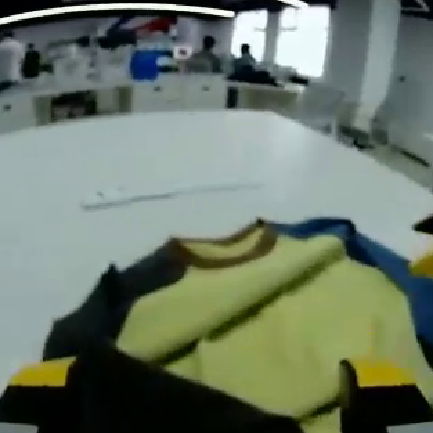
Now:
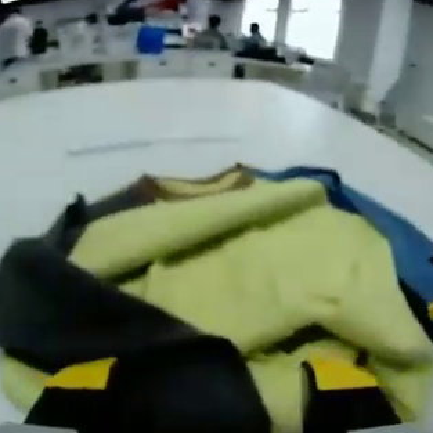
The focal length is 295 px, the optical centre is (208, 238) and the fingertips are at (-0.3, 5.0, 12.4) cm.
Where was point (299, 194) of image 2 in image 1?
[322, 252]
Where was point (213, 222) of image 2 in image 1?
[250, 292]
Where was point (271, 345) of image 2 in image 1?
[318, 409]
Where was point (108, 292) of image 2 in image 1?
[175, 384]
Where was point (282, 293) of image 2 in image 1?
[320, 359]
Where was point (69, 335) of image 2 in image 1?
[144, 427]
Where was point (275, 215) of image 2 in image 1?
[303, 276]
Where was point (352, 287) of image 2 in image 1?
[377, 345]
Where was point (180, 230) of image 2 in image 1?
[221, 304]
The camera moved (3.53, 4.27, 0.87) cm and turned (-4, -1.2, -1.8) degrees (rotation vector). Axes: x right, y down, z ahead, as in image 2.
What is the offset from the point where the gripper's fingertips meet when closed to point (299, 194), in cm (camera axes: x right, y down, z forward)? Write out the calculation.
Same point in image 1: (322, 252)
Lens distortion: too large to triangulate
Depth by eye ≈ 28.3 cm
Right of the camera ≈ 9.1 cm
Down from the camera ≈ -4.5 cm
Offset = (right, down, depth) − fingertips = (9.1, -4.5, 28.3) − (-0.3, 5.0, 12.4) = (9.4, -9.5, 15.9) cm
If I closed now, would that point be between the fingertips? no
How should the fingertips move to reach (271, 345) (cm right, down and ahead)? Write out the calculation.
Same point in image 1: (318, 409)
Lens distortion: too large to triangulate
Depth by eye ≈ 15.9 cm
Right of the camera ≈ 3.6 cm
Down from the camera ≈ 6.1 cm
Offset = (right, down, depth) − fingertips = (3.6, 6.1, 15.9) − (-0.3, 5.0, 12.4) = (3.9, 1.1, 3.5) cm
If I closed now, would that point be between the fingertips? no
